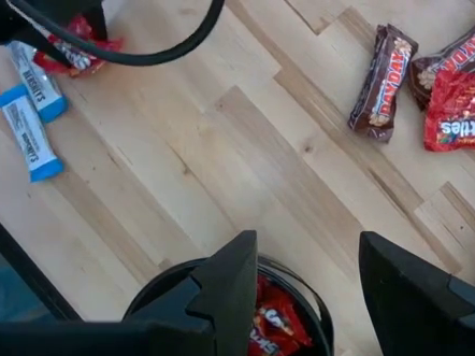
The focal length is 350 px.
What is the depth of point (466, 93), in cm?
30.9
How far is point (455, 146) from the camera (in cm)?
31.3
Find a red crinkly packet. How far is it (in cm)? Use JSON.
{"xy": [473, 97], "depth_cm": 31.0}
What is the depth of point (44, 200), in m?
0.353
